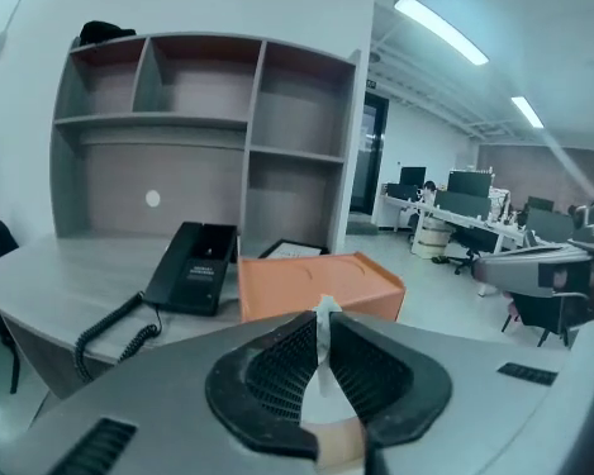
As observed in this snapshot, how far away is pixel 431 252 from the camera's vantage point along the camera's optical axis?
2.366 meters

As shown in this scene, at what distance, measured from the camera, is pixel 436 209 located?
2.069m

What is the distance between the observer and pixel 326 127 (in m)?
0.548

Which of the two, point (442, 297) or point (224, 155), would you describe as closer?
point (224, 155)

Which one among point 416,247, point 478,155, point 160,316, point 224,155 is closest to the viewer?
point 160,316

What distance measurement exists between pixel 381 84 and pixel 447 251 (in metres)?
2.996

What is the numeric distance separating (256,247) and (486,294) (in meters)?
2.419

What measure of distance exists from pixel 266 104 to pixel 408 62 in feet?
9.020

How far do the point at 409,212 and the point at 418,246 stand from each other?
4.558 ft

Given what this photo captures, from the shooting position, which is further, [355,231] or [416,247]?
[355,231]

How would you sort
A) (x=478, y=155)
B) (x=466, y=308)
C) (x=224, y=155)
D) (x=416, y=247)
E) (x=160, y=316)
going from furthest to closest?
(x=478, y=155) → (x=416, y=247) → (x=466, y=308) → (x=224, y=155) → (x=160, y=316)

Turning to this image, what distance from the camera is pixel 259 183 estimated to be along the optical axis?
576mm

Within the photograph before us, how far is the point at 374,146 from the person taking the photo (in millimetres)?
3181

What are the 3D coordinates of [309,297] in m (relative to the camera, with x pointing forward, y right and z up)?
(0.254, 0.016, -0.081)

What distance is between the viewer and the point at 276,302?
0.787 ft

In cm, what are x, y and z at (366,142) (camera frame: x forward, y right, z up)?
(315.6, 130.2, 180.8)

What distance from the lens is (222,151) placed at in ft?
1.713

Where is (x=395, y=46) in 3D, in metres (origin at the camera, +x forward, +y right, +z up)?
(1.480, 1.182, 2.418)

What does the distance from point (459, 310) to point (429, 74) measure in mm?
3080

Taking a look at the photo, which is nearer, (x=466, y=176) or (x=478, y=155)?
(x=466, y=176)

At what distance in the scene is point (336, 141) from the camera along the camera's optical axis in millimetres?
519

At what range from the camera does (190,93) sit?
442 millimetres

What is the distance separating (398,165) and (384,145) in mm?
514
